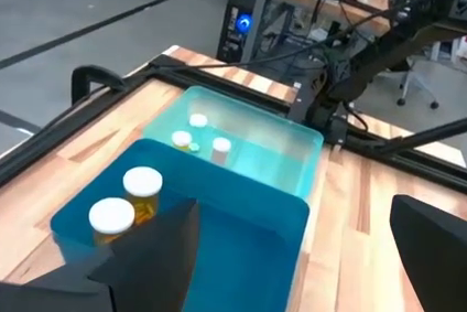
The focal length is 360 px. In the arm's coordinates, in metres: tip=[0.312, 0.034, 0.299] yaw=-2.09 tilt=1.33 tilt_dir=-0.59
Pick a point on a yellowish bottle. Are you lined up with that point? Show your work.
Yellowish bottle: pixel (143, 178)
Going straight down, the gripper lands: below the picture
Offset right in the picture ≈ -0.095 m
Offset up in the picture ≈ 0.265 m
Picture right, in the arm's axes = (cos(yaw), sin(yaw)) = (cos(-2.09), sin(-2.09)) = (-0.496, -0.868)
Picture up, in the arm's axes = (-sin(yaw), cos(yaw)) = (0.868, -0.496)
Move = offset right × picture right + offset up × picture up = -0.095 × (-0.496, -0.868) + 0.265 × (0.868, -0.496) = (0.277, -0.049) m
Target = tip + move = (0.312, 0.034) + (0.277, -0.049) = (0.589, -0.015) m
Distance to move = √(0.277² + (-0.049)²) = 0.281 m
Lined up (within 0.02 m)? 0.281 ≥ 0.02, so no
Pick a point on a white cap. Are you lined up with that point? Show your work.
White cap: pixel (111, 213)
Going straight down, the gripper lands: below the picture
Offset right in the picture ≈ -0.112 m
Offset up in the picture ≈ 0.200 m
Picture right, in the arm's axes = (cos(yaw), sin(yaw)) = (cos(-2.09), sin(-2.09)) = (-0.496, -0.868)
Picture up, in the arm's axes = (-sin(yaw), cos(yaw)) = (0.868, -0.496)
Move = offset right × picture right + offset up × picture up = -0.112 × (-0.496, -0.868) + 0.200 × (0.868, -0.496) = (0.229, -0.002) m
Target = tip + move = (0.312, 0.034) + (0.229, -0.002) = (0.541, 0.032) m
Distance to move = √(0.229² + (-0.002)²) = 0.229 m
Lined up (within 0.02 m)? 0.229 ≥ 0.02, so no
